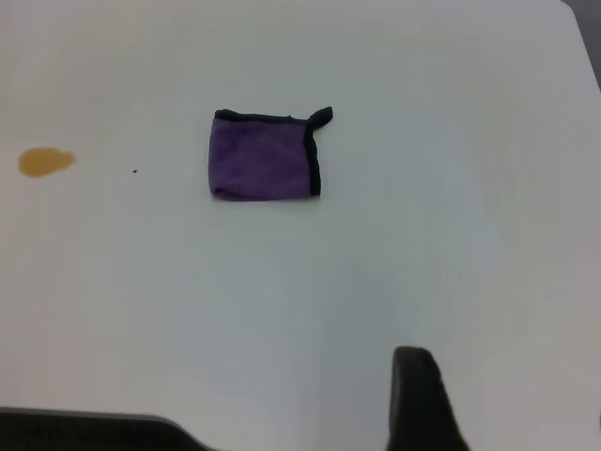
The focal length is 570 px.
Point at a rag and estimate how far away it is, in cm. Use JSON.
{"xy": [265, 157], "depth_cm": 58.9}
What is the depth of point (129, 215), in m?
0.561
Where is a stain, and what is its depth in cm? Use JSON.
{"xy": [44, 163], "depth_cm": 59.3}
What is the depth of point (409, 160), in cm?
61.0
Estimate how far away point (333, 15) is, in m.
0.734
